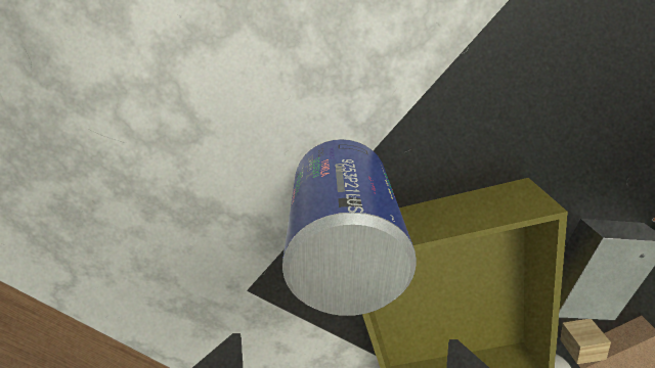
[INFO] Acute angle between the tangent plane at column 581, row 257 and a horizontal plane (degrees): 90°
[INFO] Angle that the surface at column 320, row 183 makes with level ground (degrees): 90°
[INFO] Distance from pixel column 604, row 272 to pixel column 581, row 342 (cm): 10.2 cm
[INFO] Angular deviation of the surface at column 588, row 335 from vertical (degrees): 0°
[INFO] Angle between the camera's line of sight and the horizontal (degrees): 61°
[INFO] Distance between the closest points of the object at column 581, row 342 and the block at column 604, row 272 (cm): 3.3 cm
